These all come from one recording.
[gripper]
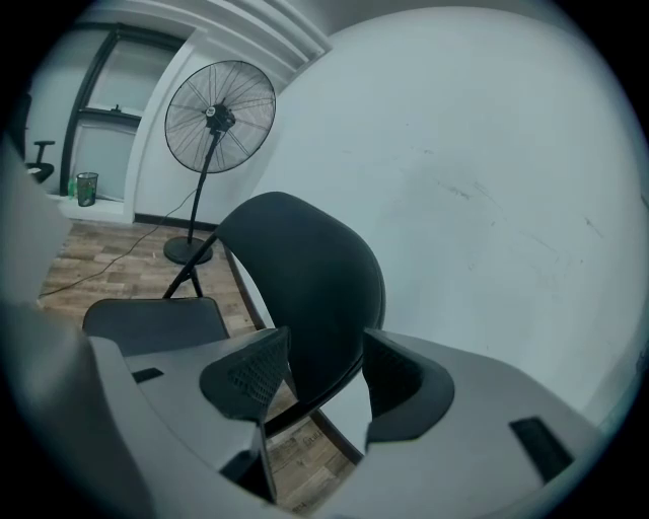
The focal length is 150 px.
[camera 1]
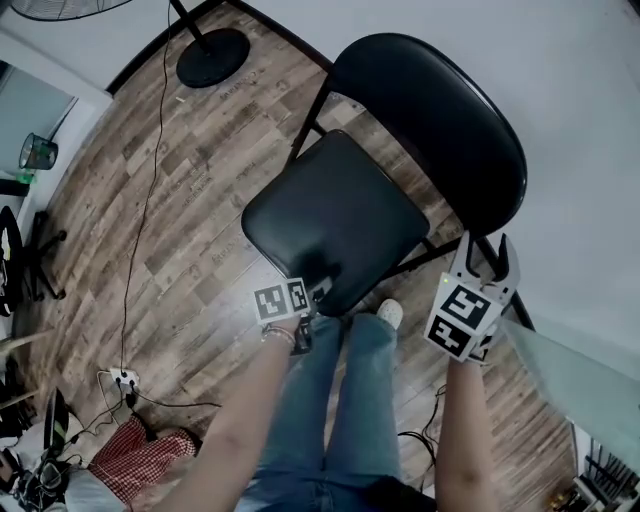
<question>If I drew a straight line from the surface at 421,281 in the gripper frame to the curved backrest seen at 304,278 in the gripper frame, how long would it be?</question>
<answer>12 inches.</answer>
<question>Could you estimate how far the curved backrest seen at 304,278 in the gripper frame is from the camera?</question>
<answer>7 inches.</answer>
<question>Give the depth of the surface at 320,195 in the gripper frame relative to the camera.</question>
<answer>23 inches.</answer>
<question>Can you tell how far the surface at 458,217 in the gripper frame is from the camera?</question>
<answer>11 inches.</answer>
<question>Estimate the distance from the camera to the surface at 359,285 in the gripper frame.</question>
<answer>6 inches.</answer>
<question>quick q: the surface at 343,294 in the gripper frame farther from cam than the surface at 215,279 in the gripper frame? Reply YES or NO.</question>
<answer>NO.</answer>
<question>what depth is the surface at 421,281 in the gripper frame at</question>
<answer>13 inches.</answer>
